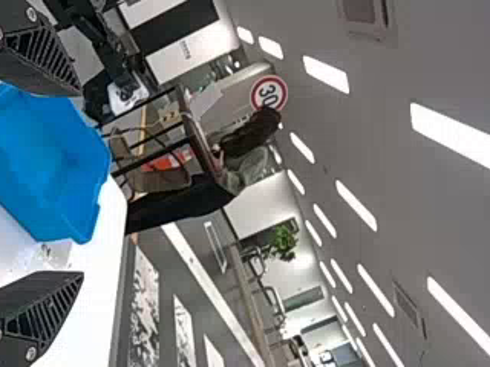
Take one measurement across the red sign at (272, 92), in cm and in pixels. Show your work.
True size ≈ 39.4 cm
Endpoints: (251, 92), (287, 92)
Size in pixels = 287 - 251 = 36 px
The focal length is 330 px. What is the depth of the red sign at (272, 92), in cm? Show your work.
Distance = focal length · true size / size in pixels = 330 · 39.4 / 36 = 361.2 cm
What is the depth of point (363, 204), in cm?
476.4
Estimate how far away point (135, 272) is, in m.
2.658
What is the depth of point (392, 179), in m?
3.732
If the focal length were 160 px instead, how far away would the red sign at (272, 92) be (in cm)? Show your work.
Distance = focal length · true size / size in pixels = 160 · 39.4 / 36 = 175.1 cm
